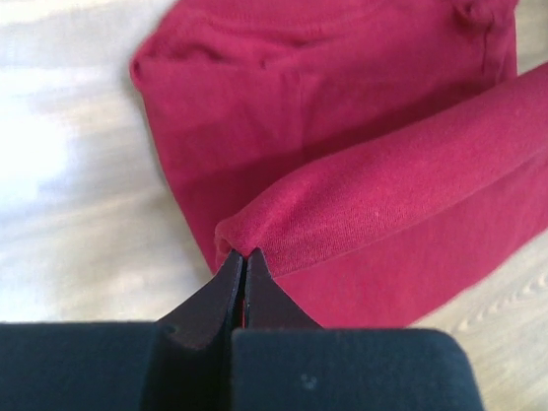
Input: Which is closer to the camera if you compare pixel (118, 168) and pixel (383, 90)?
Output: Pixel (118, 168)
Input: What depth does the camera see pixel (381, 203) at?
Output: 165 mm
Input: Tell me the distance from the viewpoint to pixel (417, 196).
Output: 171 mm
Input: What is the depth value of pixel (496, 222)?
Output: 329 mm
